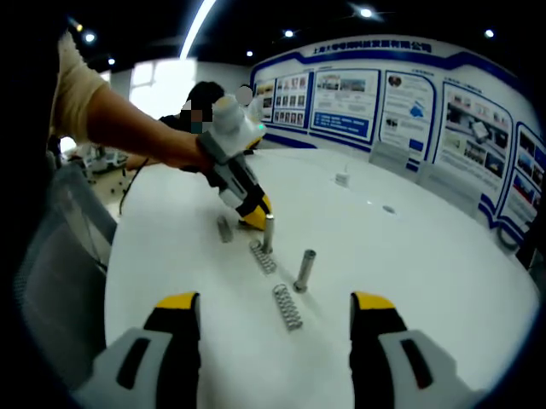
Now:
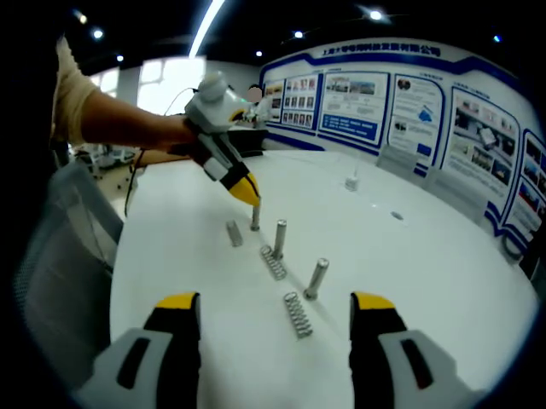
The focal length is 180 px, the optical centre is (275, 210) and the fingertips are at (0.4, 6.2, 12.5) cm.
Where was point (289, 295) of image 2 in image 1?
[278, 287]
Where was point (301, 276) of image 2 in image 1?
[290, 269]
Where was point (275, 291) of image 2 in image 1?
[265, 285]
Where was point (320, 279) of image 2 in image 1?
[308, 270]
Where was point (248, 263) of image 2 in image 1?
[239, 259]
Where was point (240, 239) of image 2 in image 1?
[230, 235]
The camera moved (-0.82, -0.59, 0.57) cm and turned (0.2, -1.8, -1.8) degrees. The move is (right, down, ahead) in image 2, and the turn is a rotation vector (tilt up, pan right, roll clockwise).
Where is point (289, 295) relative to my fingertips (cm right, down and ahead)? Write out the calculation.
In image 1: (278, 287)
Lens distortion: small
Without the rotation = (278, 287) rotated by (-0.2, 1.8, 1.8) degrees = (281, 288)
Shift in x = 281 - 289 = -8 px, too small to triangulate
Depth: about 18.9 cm
Right of the camera: about 1.6 cm
Down from the camera: about 9.7 cm
From the fingertips = (right, down, depth) - fingertips = (1.6, 9.7, 18.9) - (0.4, 6.2, 12.5) = (1.2, 3.5, 6.4) cm
Is that point where the fingertips would close? no
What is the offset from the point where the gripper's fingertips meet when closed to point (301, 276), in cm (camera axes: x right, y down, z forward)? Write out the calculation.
In image 1: (290, 269)
Lens distortion: small
Without the rotation = (290, 269) rotated by (-0.2, 1.8, 1.8) degrees = (294, 270)
Shift in x = 294 - 301 = -7 px, too small to triangulate
Depth: about 21.7 cm
Right of the camera: about 3.3 cm
Down from the camera: about 8.4 cm
From the fingertips = (right, down, depth) - fingertips = (3.3, 8.4, 21.7) - (0.4, 6.2, 12.5) = (2.9, 2.2, 9.2) cm
Is that point where the fingertips would close? no
